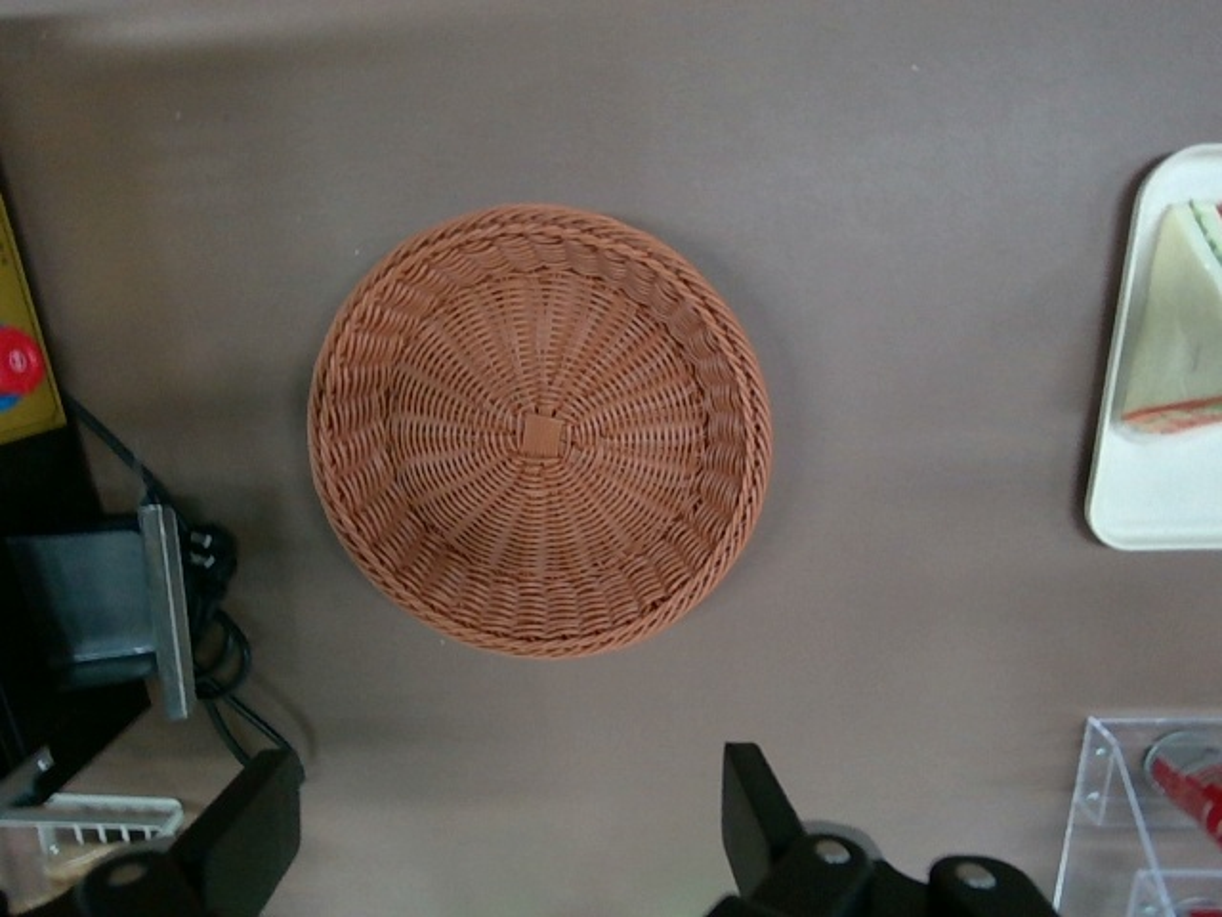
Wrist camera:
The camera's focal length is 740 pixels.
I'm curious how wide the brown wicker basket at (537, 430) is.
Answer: Looks like 292 mm.
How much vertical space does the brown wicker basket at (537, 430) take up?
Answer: It's 59 mm tall.
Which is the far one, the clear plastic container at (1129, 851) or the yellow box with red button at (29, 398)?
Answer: the clear plastic container
